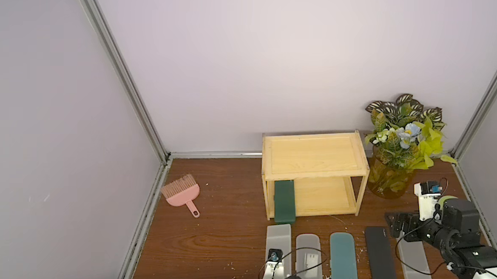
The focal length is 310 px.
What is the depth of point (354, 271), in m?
0.91
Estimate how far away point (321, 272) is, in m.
0.90
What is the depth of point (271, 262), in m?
0.70
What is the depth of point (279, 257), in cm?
70.8
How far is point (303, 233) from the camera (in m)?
0.98
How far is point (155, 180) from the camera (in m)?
1.23
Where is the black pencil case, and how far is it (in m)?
(384, 266), 0.925 m
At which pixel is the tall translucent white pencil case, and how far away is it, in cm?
(417, 269), 70.1 cm
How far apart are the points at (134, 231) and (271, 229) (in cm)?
51.5
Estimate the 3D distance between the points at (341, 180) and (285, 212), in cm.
25.7
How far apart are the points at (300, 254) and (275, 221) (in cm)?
13.2
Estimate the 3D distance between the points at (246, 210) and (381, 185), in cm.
48.8
